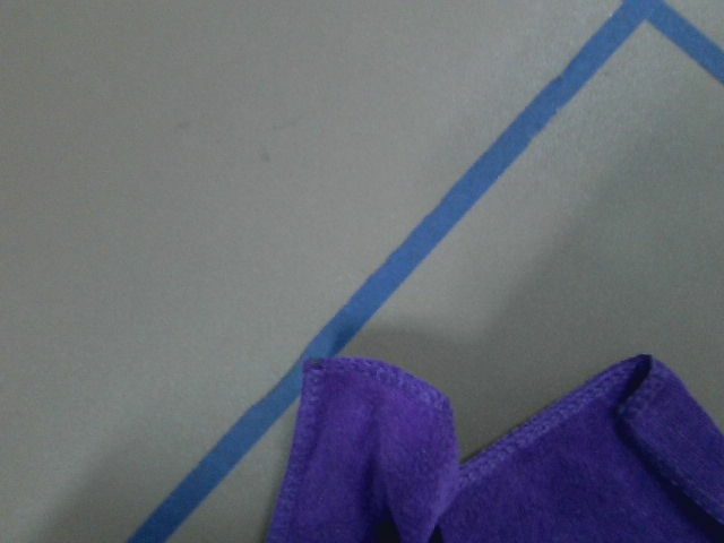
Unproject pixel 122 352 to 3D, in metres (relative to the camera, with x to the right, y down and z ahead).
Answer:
(-0.086, 0.030, 0.187)

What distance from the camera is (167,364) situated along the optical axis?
0.186m

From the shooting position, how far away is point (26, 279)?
188 millimetres

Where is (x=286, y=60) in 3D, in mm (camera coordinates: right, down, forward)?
(-28, -78, 195)

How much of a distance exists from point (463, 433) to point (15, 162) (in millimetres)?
190

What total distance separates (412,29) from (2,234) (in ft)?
0.551

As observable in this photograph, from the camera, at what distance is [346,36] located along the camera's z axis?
0.640 ft

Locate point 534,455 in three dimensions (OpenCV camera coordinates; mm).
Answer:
(61, 66, 184)

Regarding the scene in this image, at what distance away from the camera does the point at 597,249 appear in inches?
7.47

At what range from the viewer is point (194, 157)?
0.192m

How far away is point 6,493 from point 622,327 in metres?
0.227

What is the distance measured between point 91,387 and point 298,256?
0.087 m

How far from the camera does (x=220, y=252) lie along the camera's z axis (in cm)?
18.9

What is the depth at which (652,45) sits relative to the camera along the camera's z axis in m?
0.196

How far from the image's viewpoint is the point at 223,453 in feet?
0.604

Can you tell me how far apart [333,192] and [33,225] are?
110 mm

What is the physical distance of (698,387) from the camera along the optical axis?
0.184 m

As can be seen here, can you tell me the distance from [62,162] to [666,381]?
23.2 centimetres
